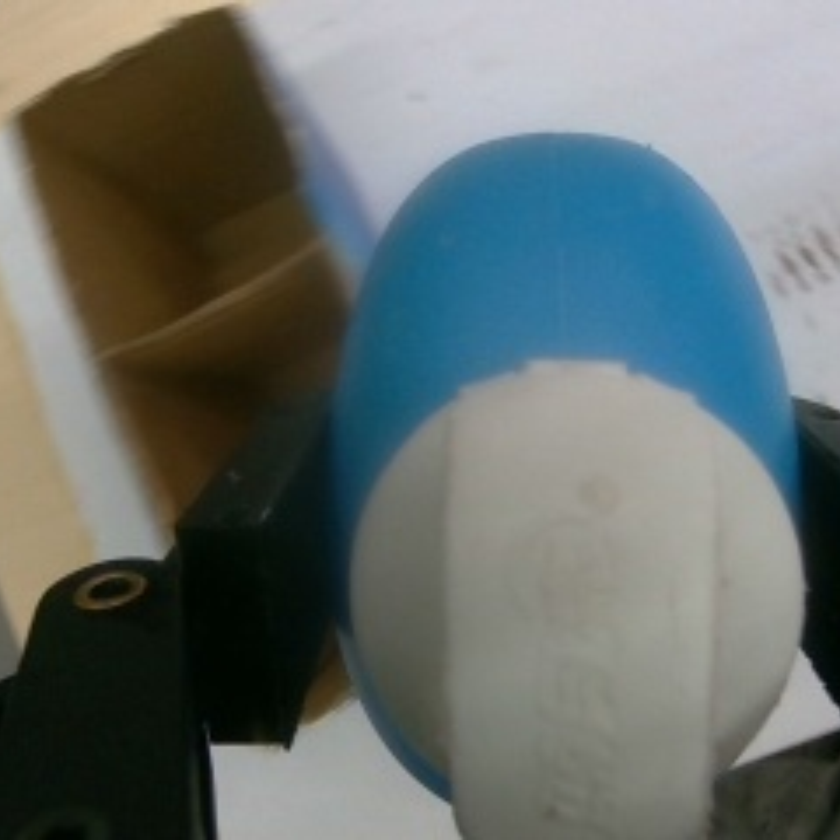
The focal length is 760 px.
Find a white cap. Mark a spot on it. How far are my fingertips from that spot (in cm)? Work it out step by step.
Where the fingertips would meet: at (538, 471), depth ≈ 11.4 cm
White cap: at (579, 582), depth ≈ 5.8 cm
Forward = object depth − fingertip depth = 5.8 − 11.4 = -5.6 cm
Right of the fingertips ≈ -0.2 cm
Down from the fingertips ≈ 0.5 cm
Straight-line distance = √(forward² + right² + down²) = √((-5.6)² + (-0.2)² + 0.5²) = 5.6 cm
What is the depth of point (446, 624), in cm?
6.0
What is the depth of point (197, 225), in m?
0.428
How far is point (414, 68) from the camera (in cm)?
43.3
